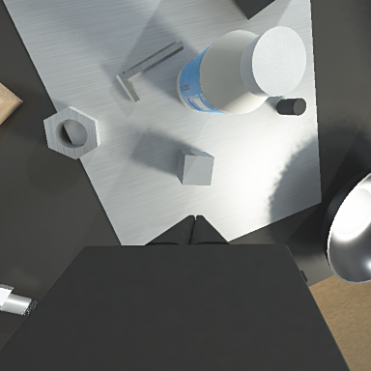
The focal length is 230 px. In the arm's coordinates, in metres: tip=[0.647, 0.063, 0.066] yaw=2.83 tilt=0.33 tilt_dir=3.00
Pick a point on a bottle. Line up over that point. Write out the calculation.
Bottle: at (239, 72)
Going straight down, the gripper lands at: (166, 172)
Error right in the image ≈ 0.028 m
Error up in the image ≈ 0.085 m
Image right, in the arm's axes = (cos(yaw), sin(yaw)) = (cos(2.83), sin(2.83)) = (-0.952, 0.307)
Image up, in the arm's axes = (-sin(yaw), cos(yaw)) = (-0.307, -0.952)
Move = error right × image right + error up × image up = 0.028 × (-0.952, 0.307) + 0.085 × (-0.307, -0.952) = (-0.053, -0.072) m
Goal = tip + move = (0.647, 0.063) + (-0.053, -0.072) = (0.594, -0.009) m
Distance to move = √((-0.053)² + (-0.072)²) = 0.089 m
Lined up already (within 0.02 m)? 0.089 ≥ 0.02, so no
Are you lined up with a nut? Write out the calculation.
Nut: at (61, 141)
Going straight down, the gripper lands at: (166, 172)
Error right in the image ≈ -0.091 m
Error up in the image ≈ 0.042 m
Image right, in the arm's axes = (cos(yaw), sin(yaw)) = (cos(2.83), sin(2.83)) = (-0.952, 0.307)
Image up, in the arm's axes = (-sin(yaw), cos(yaw)) = (-0.307, -0.952)
Move = error right × image right + error up × image up = -0.091 × (-0.952, 0.307) + 0.042 × (-0.307, -0.952) = (0.074, -0.068) m
Goal = tip + move = (0.647, 0.063) + (0.074, -0.068) = (0.721, -0.005) m
Distance to move = √(0.074² + (-0.068)²) = 0.100 m
Lined up (within 0.02 m)? 0.100 ≥ 0.02, so no
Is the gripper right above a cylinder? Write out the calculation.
Cylinder: at (291, 106)
Going straight down, the gripper lands at: (166, 172)
Error right in the image ≈ 0.133 m
Error up in the image ≈ 0.066 m
Image right, in the arm's axes = (cos(yaw), sin(yaw)) = (cos(2.83), sin(2.83)) = (-0.952, 0.307)
Image up, in the arm's axes = (-sin(yaw), cos(yaw)) = (-0.307, -0.952)
Move = error right × image right + error up × image up = 0.133 × (-0.952, 0.307) + 0.066 × (-0.307, -0.952) = (-0.147, -0.022) m
Goal = tip + move = (0.647, 0.063) + (-0.147, -0.022) = (0.500, 0.041) m
Distance to move = √((-0.147)² + (-0.022)²) = 0.149 m
Lined up (within 0.02 m)? 0.149 ≥ 0.02, so no
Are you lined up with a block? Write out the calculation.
Block: at (194, 167)
Going straight down, the gripper lands at: (166, 172)
Error right in the image ≈ 0.024 m
Error up in the image ≈ 0.011 m
Image right, in the arm's axes = (cos(yaw), sin(yaw)) = (cos(2.83), sin(2.83)) = (-0.952, 0.307)
Image up, in the arm's axes = (-sin(yaw), cos(yaw)) = (-0.307, -0.952)
Move = error right × image right + error up × image up = 0.024 × (-0.952, 0.307) + 0.011 × (-0.307, -0.952) = (-0.026, -0.003) m
Goal = tip + move = (0.647, 0.063) + (-0.026, -0.003) = (0.621, 0.060) m
Distance to move = √((-0.026)² + (-0.003)²) = 0.026 m
Lined up (within 0.02 m)? 0.026 ≥ 0.02, so no
